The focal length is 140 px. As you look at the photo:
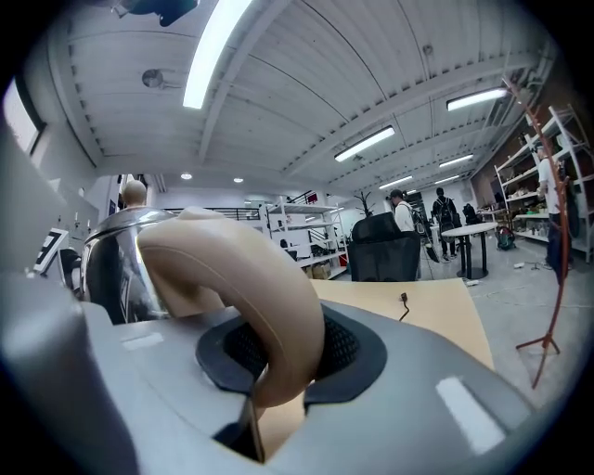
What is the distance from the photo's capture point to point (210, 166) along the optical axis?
1.573m

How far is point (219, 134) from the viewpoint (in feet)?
4.011

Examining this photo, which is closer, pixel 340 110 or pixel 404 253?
pixel 404 253

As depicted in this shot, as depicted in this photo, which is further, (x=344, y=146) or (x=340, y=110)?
(x=344, y=146)

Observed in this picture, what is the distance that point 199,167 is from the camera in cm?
148.5

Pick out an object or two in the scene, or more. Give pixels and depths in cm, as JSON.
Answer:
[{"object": "beige handle", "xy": [244, 277], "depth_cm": 5.7}]

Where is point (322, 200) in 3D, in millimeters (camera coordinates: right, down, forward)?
(552, -746, 3039)

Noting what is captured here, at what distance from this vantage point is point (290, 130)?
141.8 centimetres

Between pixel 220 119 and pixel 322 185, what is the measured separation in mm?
2401

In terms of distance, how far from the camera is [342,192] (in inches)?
133.23

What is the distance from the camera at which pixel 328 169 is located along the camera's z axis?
254.5cm

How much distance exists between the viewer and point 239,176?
75.71 inches

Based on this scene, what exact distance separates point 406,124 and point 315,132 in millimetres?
1319

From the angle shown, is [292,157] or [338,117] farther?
[292,157]

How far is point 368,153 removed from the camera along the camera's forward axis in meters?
2.111

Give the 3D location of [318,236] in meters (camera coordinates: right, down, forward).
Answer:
(0.676, 0.051, 4.437)

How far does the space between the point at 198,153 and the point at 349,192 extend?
3362 millimetres

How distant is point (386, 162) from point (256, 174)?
244.3 cm
